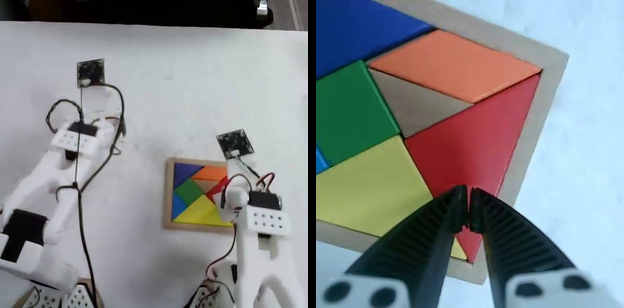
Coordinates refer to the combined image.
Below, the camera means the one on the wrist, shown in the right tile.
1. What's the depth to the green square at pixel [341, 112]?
Roughly 12.8 cm
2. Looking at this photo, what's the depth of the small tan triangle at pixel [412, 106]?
Roughly 13.0 cm
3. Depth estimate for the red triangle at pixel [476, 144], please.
Roughly 13.6 cm
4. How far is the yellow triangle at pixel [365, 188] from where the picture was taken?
Roughly 13.7 cm
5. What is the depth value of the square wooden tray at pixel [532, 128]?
Roughly 13.6 cm
